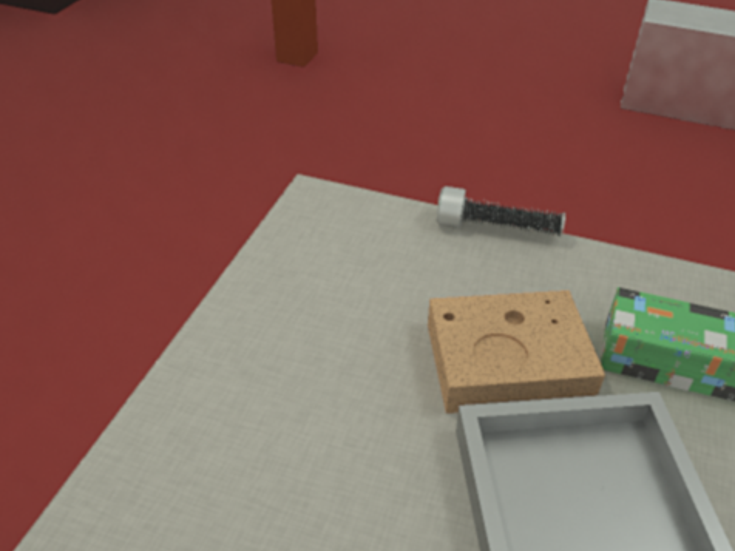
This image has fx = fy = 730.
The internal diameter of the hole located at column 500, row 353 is 3.5 centimeters.
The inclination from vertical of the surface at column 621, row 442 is 90°.
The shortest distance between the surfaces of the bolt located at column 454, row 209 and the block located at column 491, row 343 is 7.8 centimeters.
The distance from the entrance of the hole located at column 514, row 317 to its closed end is 0.7 centimeters.
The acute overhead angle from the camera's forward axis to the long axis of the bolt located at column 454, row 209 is 77°.
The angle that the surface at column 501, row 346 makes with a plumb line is 89°.
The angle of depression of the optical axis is 42°.
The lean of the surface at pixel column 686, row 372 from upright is 0°.
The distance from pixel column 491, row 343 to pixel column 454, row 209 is 14.2 centimeters.
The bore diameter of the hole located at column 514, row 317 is 1.4 centimeters.
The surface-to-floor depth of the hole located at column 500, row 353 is 0.3 centimeters.
